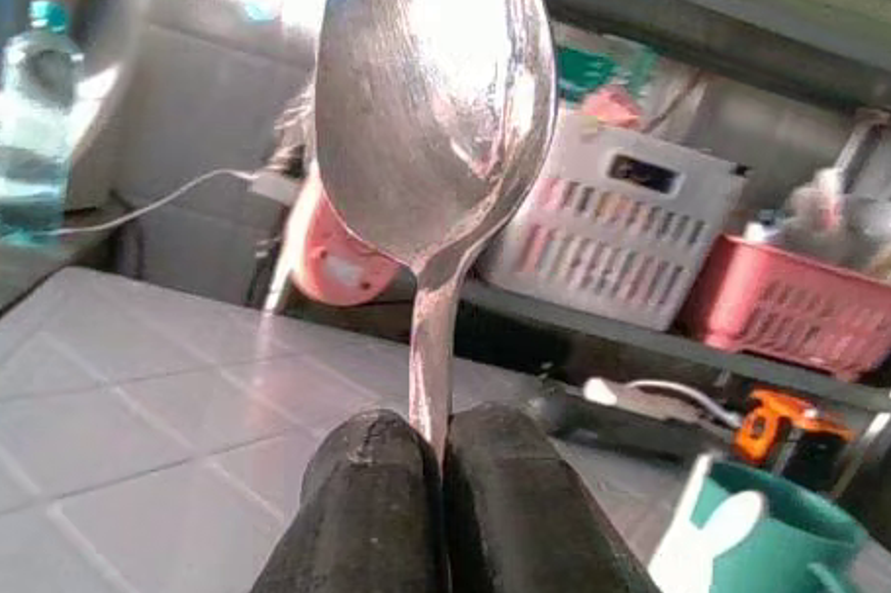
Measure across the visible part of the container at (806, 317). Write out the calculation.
Real size ≈ 11.8 cm
Edges: (793, 361), (824, 262)
Size in the image = √((824 - 793)² + (361 - 262)²) = 104 px
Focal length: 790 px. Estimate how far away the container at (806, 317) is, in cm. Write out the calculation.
Distance = focal length · real size / size in the image = 790 · 11.8 / 104 = 89.6 cm
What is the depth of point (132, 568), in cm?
34.9
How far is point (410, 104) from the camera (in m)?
0.121
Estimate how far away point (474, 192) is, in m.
0.117
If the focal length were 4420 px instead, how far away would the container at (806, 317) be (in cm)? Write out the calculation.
Distance = focal length · real size / size in the image = 4420 · 11.8 / 104 = 501.5 cm
